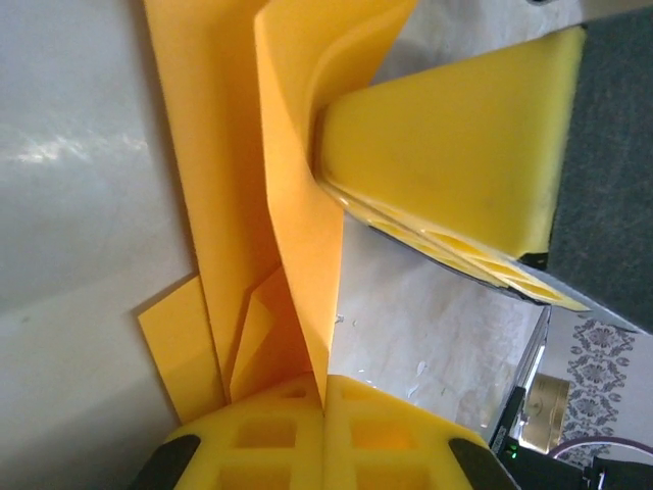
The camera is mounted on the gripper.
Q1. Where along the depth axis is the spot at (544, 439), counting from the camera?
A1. approx. 48.7 centimetres

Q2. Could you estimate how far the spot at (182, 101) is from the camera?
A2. approx. 5.8 centimetres

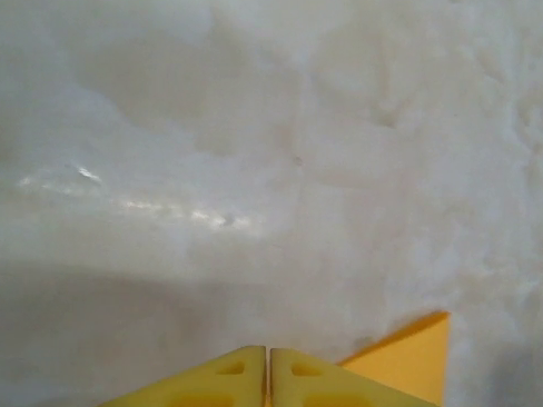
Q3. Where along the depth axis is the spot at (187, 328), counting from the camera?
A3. approx. 9.6 centimetres

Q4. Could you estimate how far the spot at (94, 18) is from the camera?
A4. approx. 7.6 centimetres

